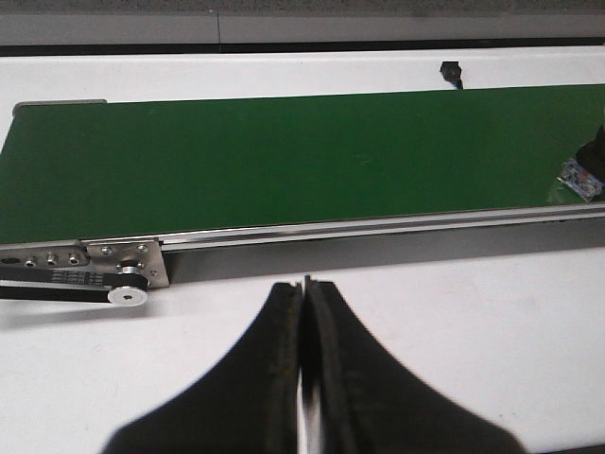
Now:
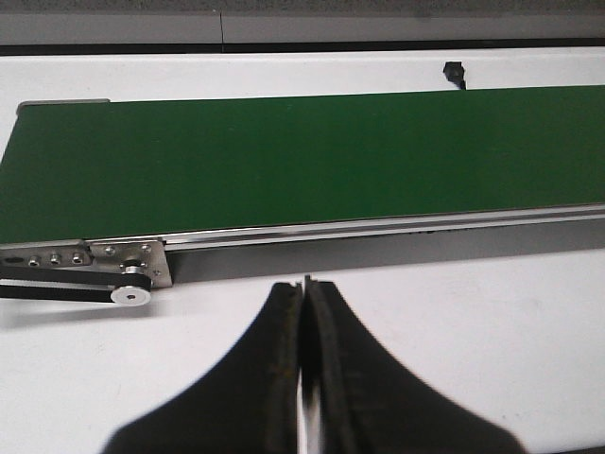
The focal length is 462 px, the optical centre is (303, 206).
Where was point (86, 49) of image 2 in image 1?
[83, 50]
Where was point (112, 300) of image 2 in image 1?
[108, 300]
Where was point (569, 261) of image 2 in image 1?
[565, 260]
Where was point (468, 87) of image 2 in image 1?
[465, 87]
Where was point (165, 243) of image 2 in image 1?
[162, 243]
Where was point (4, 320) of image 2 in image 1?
[1, 321]
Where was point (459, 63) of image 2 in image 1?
[456, 63]
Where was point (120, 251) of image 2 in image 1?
[117, 251]
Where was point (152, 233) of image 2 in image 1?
[149, 233]
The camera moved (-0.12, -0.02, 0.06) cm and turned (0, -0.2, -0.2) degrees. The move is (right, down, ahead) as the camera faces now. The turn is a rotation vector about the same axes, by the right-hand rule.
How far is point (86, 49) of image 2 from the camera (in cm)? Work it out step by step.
Same point in image 1: (83, 50)
Lens distortion: small
Corrected for the turn = (83, 50) rotated by (0, 0.2, 0.2) degrees = (86, 49)
Shift in x = 86 − 86 = 0 px, too small to triangulate
Depth by eye ≈ 58.0 cm
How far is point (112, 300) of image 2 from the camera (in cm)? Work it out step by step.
Same point in image 1: (108, 300)
Lens distortion: small
Corrected for the turn = (108, 300) rotated by (0, 0.2, 0.2) degrees = (110, 299)
Shift in x = 110 − 112 = -2 px, too small to triangulate
Depth by eye ≈ 34.6 cm
